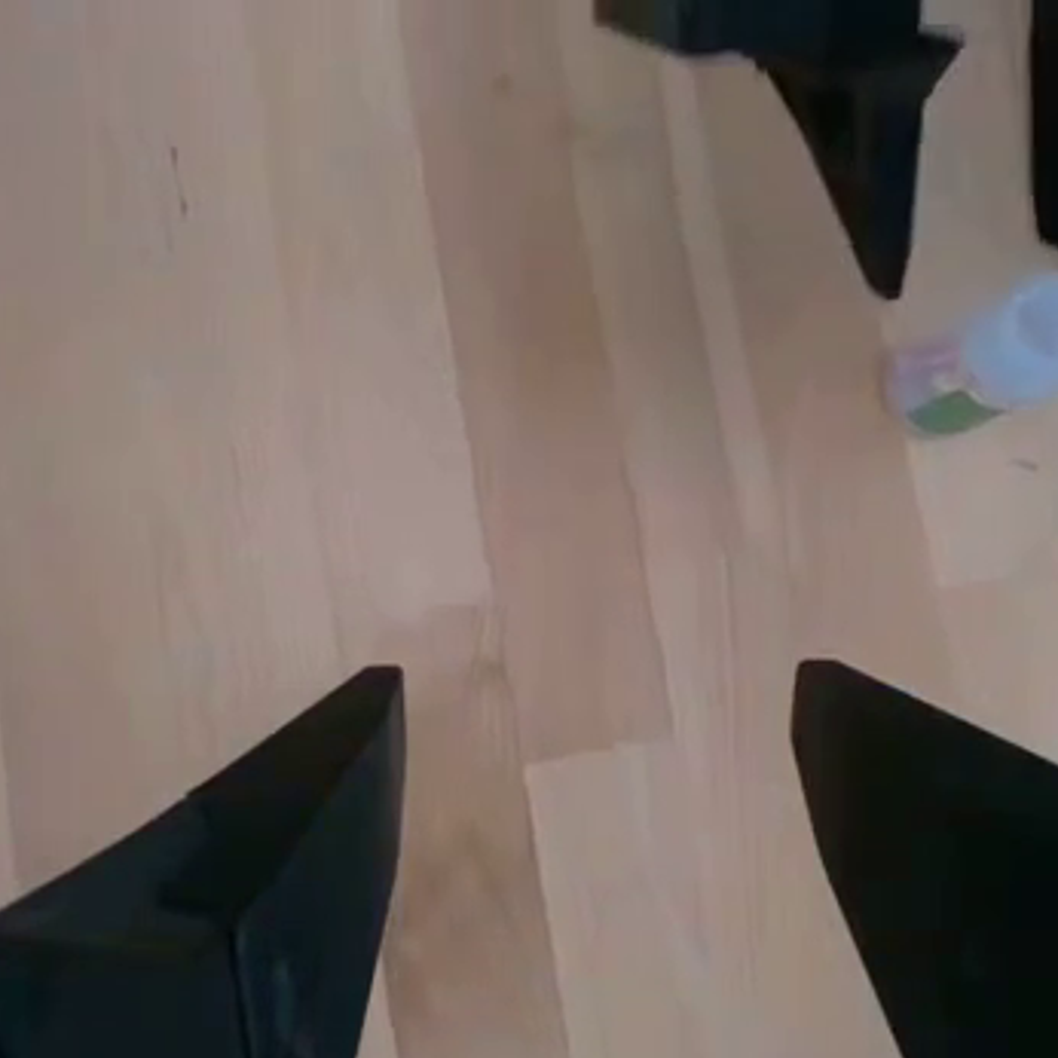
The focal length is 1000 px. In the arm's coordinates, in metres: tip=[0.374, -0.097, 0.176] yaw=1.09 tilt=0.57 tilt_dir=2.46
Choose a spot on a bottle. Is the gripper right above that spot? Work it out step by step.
Bottle: pixel (1025, 350)
Going straight down, the gripper lands at: (473, 738)
Gap right in the picture ≈ 0.143 m
Gap up in the picture ≈ 0.104 m
Picture right, in the arm's axes = (cos(yaw), sin(yaw)) = (cos(1.09), sin(1.09)) = (0.462, 0.887)
Picture up, in the arm's axes = (-sin(yaw), cos(yaw)) = (-0.887, 0.462)
Move = gap right × picture right + gap up × picture up = 0.143 × (0.462, 0.887) + 0.104 × (-0.887, 0.462) = (-0.026, 0.175) m
Goal = tip + move = (0.374, -0.097) + (-0.026, 0.175) = (0.348, 0.078) m
Length of the move = √((-0.026)² + 0.175²) = 0.177 m
Lined up (within 0.02 m)? 0.177 ≥ 0.02, so no
